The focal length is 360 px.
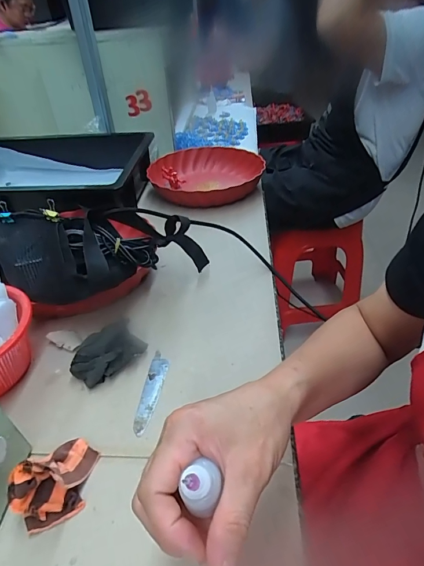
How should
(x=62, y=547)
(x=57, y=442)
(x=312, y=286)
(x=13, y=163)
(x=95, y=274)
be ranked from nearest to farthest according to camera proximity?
(x=62, y=547)
(x=57, y=442)
(x=95, y=274)
(x=13, y=163)
(x=312, y=286)

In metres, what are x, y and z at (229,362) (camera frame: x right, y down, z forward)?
(0.020, 0.092, 0.418)

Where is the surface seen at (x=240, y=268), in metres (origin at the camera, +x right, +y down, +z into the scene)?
(0.044, -0.023, 0.561)

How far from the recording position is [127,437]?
0.353 meters

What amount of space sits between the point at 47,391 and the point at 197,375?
0.167 metres

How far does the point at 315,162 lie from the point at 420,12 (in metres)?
0.373

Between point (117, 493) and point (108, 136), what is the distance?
75.9 cm

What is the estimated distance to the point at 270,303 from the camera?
495mm

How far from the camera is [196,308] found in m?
0.500

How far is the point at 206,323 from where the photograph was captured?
478mm

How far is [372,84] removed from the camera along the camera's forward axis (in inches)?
32.78

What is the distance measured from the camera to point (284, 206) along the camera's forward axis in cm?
99.7

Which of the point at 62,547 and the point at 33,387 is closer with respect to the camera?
the point at 62,547

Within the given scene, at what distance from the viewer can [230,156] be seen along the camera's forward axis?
0.835m

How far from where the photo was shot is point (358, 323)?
34.4 centimetres

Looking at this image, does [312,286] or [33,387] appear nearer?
[33,387]

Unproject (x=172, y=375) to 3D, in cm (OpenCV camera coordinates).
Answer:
(-4.5, 10.5, 40.9)

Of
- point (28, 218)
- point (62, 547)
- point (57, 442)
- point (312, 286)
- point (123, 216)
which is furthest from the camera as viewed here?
point (312, 286)

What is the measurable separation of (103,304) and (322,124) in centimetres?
82.5

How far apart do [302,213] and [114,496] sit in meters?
0.856

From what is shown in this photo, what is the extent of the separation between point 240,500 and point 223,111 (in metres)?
1.242

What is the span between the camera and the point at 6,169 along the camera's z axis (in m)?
0.862

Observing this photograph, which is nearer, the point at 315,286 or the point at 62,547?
the point at 62,547
